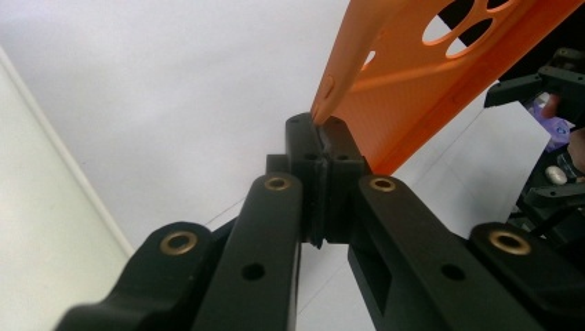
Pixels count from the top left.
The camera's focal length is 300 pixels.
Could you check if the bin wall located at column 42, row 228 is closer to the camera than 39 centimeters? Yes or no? yes
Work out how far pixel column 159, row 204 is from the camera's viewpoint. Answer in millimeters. approximately 208 millimeters
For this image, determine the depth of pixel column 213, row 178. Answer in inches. approximately 9.1 inches
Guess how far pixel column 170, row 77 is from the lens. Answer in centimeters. approximately 25.3 centimeters
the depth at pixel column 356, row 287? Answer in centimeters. approximately 24.3 centimeters
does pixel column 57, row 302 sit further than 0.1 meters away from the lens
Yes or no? yes
